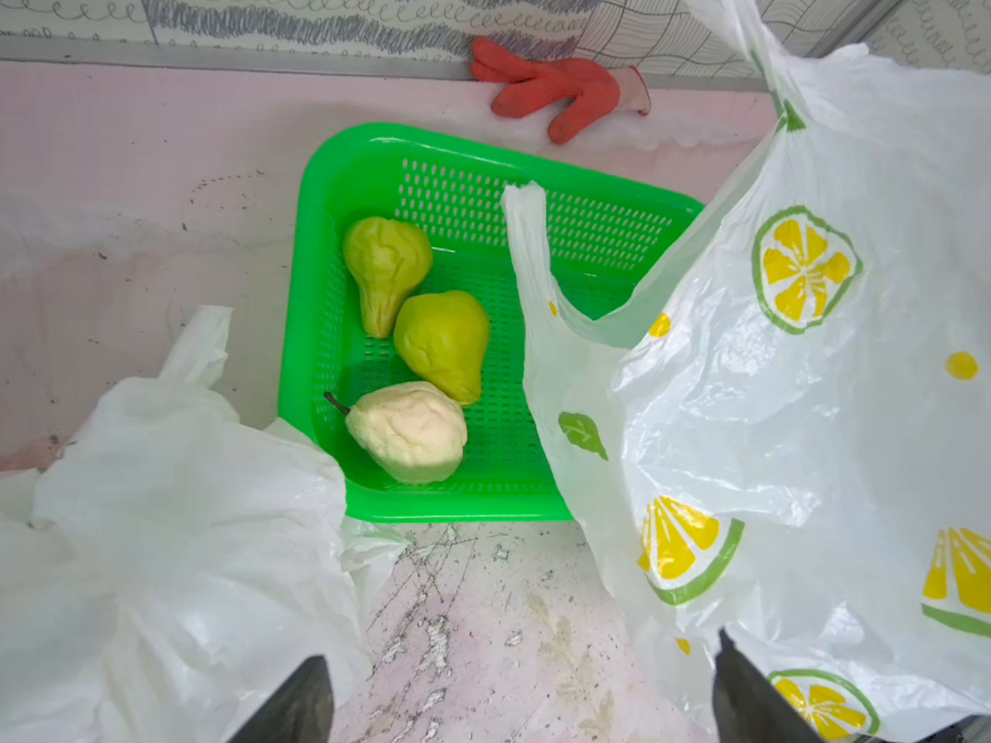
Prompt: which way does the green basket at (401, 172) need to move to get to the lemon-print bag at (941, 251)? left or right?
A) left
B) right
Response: B) right

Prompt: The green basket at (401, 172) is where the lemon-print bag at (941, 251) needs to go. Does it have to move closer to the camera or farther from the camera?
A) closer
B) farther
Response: B) farther

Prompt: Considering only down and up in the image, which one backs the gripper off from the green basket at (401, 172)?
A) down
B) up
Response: A) down

